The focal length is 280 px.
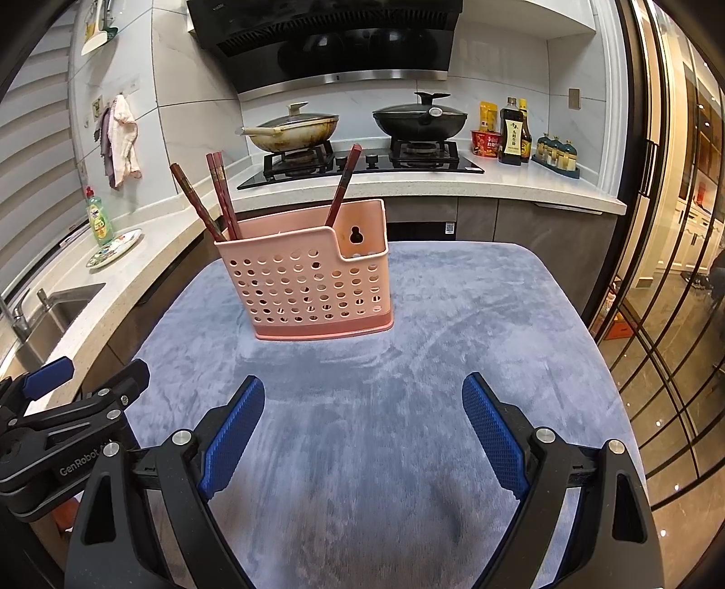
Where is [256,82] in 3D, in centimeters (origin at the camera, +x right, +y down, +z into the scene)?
(-45.0, -92.9, 83.4)

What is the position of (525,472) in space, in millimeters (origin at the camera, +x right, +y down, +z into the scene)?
(48, 50, 62)

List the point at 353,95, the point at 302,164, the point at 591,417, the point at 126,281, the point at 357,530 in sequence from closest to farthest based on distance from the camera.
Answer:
the point at 357,530, the point at 591,417, the point at 126,281, the point at 302,164, the point at 353,95

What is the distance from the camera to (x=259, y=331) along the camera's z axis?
35.4 centimetres

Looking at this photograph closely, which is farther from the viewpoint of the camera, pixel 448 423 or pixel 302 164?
pixel 302 164

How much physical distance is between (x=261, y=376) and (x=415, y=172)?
675 mm

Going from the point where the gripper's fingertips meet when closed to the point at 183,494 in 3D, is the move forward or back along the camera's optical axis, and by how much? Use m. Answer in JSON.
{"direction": "back", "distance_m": 0.078}

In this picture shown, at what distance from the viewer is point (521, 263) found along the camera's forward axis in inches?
17.11

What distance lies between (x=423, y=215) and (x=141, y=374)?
72.7 centimetres

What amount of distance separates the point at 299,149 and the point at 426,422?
2.952 ft

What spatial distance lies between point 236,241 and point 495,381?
0.31 meters

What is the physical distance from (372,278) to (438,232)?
0.52 m

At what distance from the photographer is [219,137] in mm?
855

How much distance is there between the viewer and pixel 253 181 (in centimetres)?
78.9

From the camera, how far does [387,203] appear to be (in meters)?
0.71

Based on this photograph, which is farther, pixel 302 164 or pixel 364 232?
pixel 302 164

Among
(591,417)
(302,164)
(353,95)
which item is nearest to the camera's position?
(591,417)

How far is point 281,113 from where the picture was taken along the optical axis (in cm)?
100.6

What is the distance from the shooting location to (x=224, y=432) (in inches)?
3.15

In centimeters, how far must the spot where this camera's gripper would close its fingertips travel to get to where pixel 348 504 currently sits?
14.5

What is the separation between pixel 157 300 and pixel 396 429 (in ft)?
1.79

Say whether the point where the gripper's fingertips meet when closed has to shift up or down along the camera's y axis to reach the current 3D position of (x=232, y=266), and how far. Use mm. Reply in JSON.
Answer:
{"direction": "up", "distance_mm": 79}

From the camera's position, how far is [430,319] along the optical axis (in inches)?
13.90

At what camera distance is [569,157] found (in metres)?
0.76

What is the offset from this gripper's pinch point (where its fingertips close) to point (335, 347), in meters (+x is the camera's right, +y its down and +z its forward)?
(-0.035, 0.015, 0.204)

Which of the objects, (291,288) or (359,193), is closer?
(291,288)

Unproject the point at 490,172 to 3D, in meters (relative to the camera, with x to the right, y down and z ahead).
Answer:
(0.388, -0.404, 0.732)
